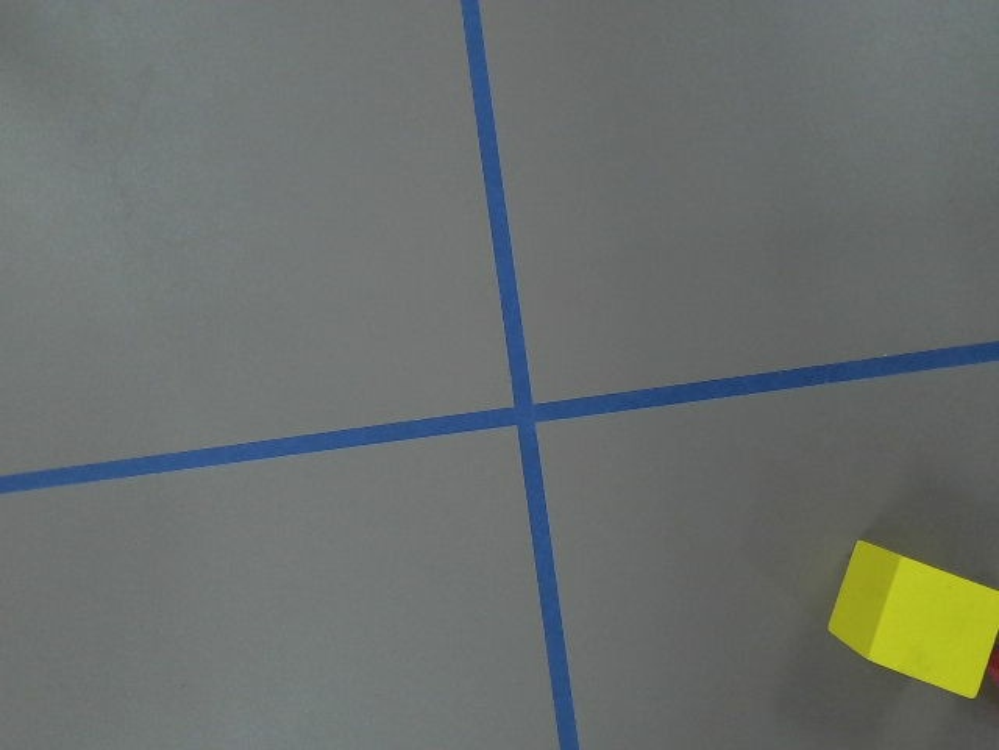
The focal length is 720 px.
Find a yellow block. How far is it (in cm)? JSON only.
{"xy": [910, 616], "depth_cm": 32.2}
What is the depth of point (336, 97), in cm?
41.3
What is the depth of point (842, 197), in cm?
38.6
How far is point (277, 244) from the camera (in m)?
0.411
